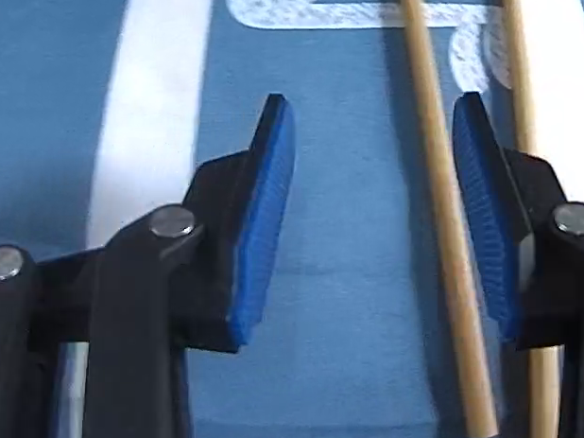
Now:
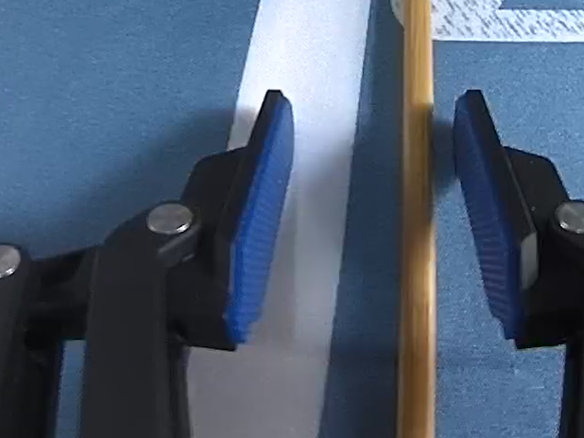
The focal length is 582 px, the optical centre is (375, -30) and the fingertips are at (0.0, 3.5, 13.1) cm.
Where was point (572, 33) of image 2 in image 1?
[371, 21]
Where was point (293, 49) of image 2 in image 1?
[153, 40]
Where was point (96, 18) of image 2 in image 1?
[7, 20]
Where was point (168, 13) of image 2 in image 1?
[62, 14]
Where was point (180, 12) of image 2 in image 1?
[71, 13]
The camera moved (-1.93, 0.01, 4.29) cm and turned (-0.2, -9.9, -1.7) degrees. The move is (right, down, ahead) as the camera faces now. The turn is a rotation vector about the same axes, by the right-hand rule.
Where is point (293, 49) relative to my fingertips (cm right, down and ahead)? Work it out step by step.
In image 1: (153, 40)
Lens distortion: too large to triangulate
Depth ~ 13.7 cm
Right of the camera = (x - centre x) * depth / focal length = (293 - 375) * 13.7 / 582 = -1.9 cm
Down from the camera = (y - centre y) * depth / focal length = (49 - (-30)) * 13.7 / 582 = 1.9 cm
From the fingertips = (right, down, depth) - fingertips = (-1.9, 1.9, 13.7) - (0.0, 3.5, 13.1) = (-1.9, -1.6, 0.6) cm
Would the fingertips close on that exact spot? maybe
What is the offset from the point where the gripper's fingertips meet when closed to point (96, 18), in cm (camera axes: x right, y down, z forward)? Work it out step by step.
In image 1: (7, 20)
Lens distortion: too large to triangulate
Depth ~ 14.1 cm
Right of the camera ~ -7.4 cm
Down from the camera ~ 1.3 cm
From the fingertips = (right, down, depth) - fingertips = (-7.4, 1.3, 14.1) - (0.0, 3.5, 13.1) = (-7.4, -2.2, 1.0) cm
Would the fingertips close on that exact spot? no
